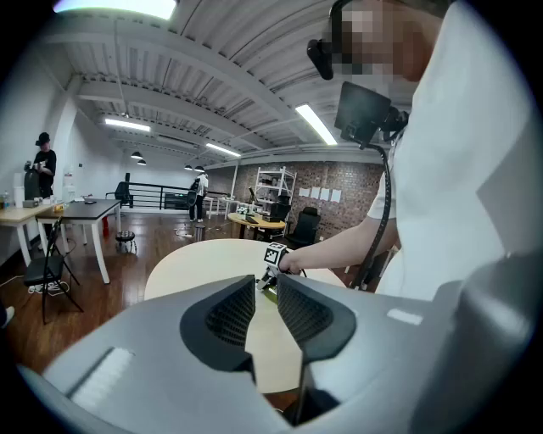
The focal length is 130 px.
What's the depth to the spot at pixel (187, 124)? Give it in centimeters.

about 231 cm

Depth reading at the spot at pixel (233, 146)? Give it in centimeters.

about 337 cm

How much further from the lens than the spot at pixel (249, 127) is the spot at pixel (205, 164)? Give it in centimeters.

about 171 cm

